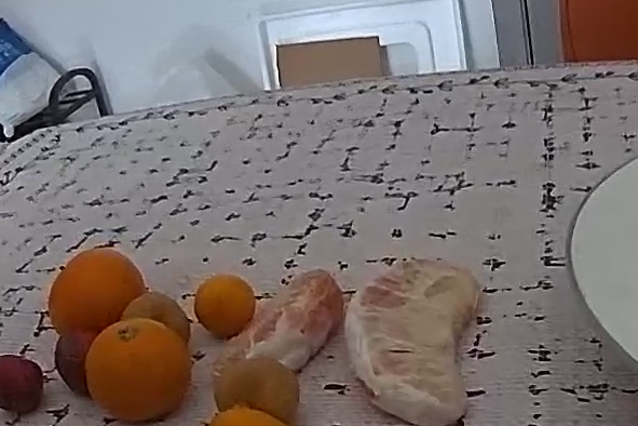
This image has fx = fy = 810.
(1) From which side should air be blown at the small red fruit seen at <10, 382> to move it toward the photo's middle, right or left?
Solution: left
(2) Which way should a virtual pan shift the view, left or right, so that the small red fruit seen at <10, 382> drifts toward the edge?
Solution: right
